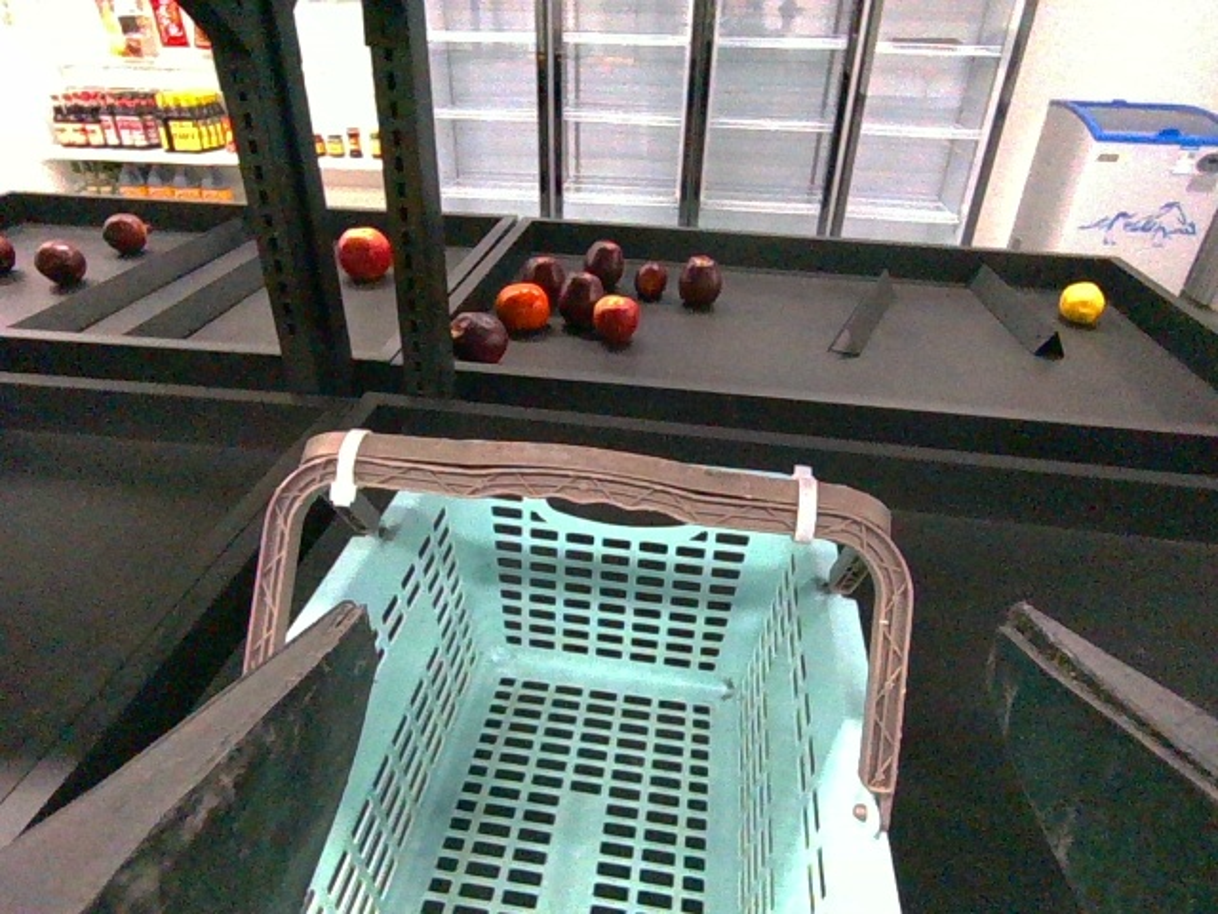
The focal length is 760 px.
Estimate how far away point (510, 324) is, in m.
1.28
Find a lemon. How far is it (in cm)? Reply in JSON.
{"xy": [1080, 305], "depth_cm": 132.6}
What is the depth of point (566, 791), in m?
0.53
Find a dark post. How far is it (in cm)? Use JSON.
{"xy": [421, 179], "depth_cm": 76.0}
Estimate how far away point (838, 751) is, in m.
0.33
